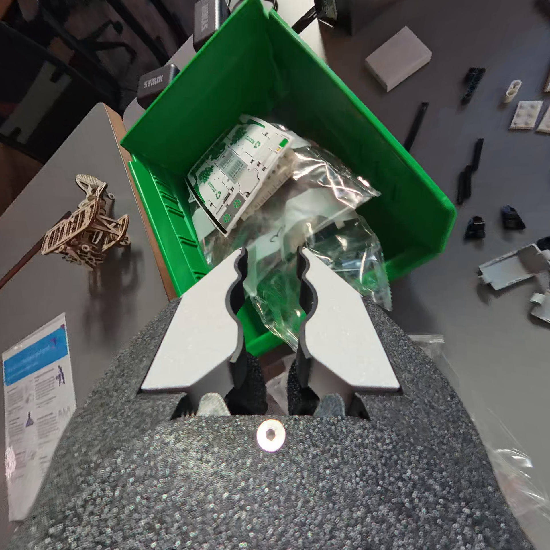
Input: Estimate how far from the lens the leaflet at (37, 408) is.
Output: 399 millimetres.
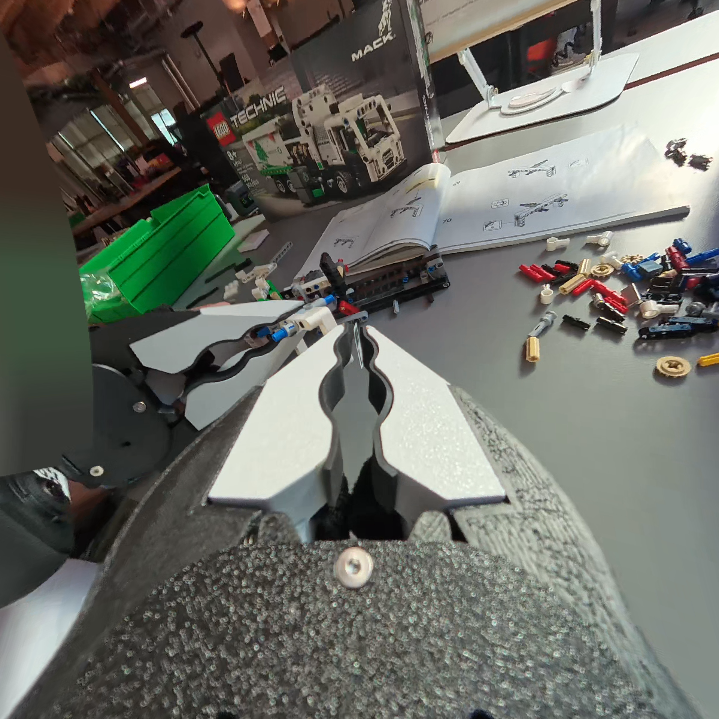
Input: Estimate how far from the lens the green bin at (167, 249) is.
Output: 531 millimetres.
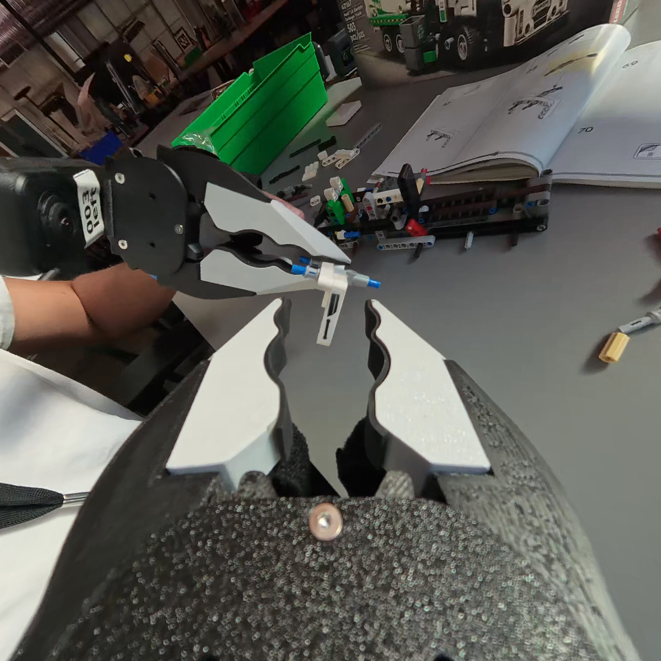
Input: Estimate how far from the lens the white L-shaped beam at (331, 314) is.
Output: 157 millimetres.
